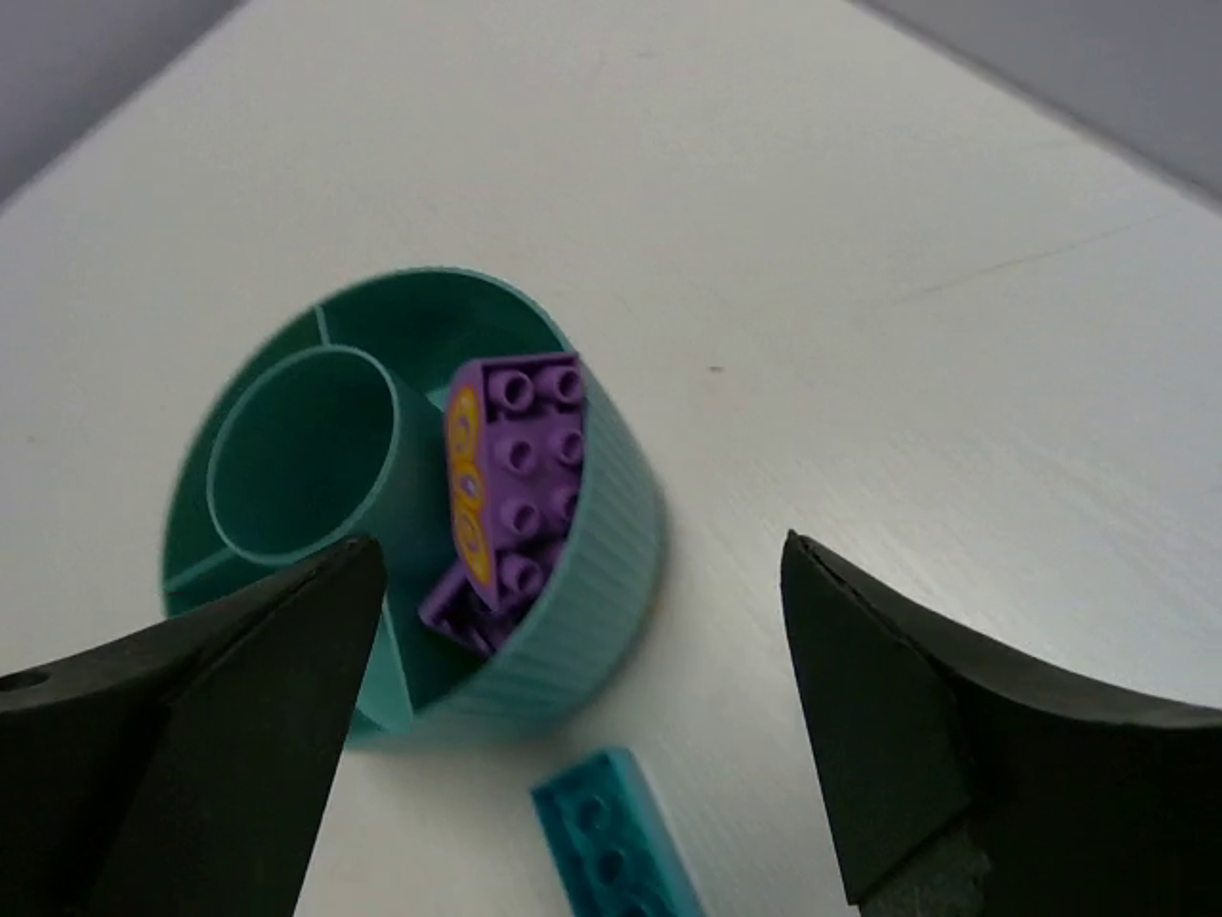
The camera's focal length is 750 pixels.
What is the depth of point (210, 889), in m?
0.089
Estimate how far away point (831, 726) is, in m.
0.118
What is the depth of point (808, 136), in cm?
32.9
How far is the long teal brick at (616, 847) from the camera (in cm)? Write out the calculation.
True span ≈ 3.5 cm
Edges: (560, 873), (663, 827)
Span in pixels = √((663 − 560)² + (873 − 827)²) = 113 px
Distance = focal length × true span ÷ span in pixels = 750 × 3.5 ÷ 113 = 23.2 cm
